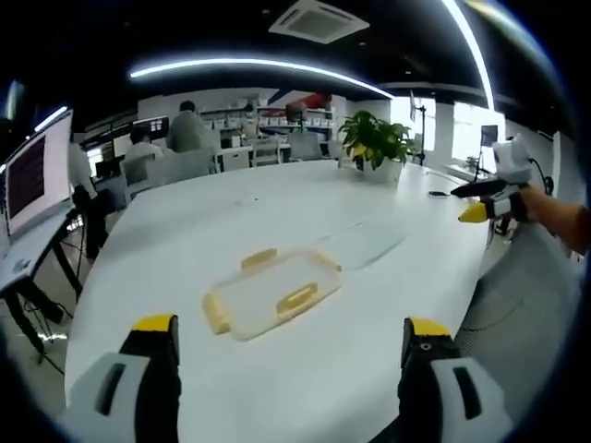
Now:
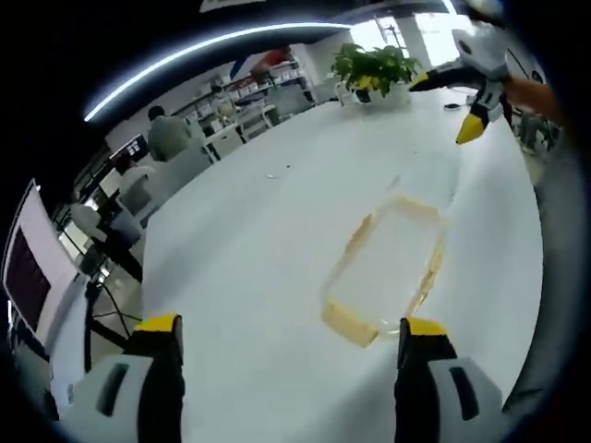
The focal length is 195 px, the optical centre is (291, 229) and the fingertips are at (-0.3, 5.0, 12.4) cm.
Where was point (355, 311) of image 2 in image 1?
[224, 307]
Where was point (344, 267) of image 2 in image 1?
[240, 279]
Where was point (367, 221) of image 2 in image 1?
[267, 253]
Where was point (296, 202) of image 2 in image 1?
[243, 226]
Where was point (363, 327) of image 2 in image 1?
[219, 317]
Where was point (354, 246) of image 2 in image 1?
[250, 267]
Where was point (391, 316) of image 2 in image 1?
[246, 322]
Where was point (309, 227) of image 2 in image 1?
[237, 246]
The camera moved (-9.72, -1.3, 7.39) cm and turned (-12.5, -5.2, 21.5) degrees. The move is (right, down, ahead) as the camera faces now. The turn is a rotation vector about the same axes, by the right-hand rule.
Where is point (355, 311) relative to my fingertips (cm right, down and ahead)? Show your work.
In image 1: (224, 307)
Lens distortion: too large to triangulate
Depth by eye ≈ 18.4 cm
Right of the camera ≈ 6.7 cm
Down from the camera ≈ 8.7 cm
From the fingertips = (right, down, depth) − fingertips = (6.7, 8.7, 18.4) − (-0.3, 5.0, 12.4) = (7.0, 3.7, 6.0) cm
Would closing now pinch that exact spot? no
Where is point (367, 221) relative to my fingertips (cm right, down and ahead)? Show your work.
In image 1: (267, 253)
Lens distortion: small
With the camera's turn undone = (267, 253) rotated by (12.5, 5.2, -21.5) degrees = (287, 215)
Parallax in x = 287 − 367 = -80 px
Pixels from centre = 287 − 291 = -4 px
Depth = (focal length × move right − pixels from centre × move ahead) ÷ parallax = (195 × (-9.72) − (-4) × 7.39) ÷ (-80) = (-1895.4 − (-29.56)) ÷ (-80) = -1865.84 ÷ (-80) = 23.3 cm
Right of the camera ≈ 9.6 cm
Down from the camera ≈ -0.9 cm
From the fingertips = (right, down, depth) − fingertips = (9.6, -0.9, 23.3) − (-0.3, 5.0, 12.4) = (9.9, -5.9, 10.9) cm
Would closing now pinch that exact spot? no
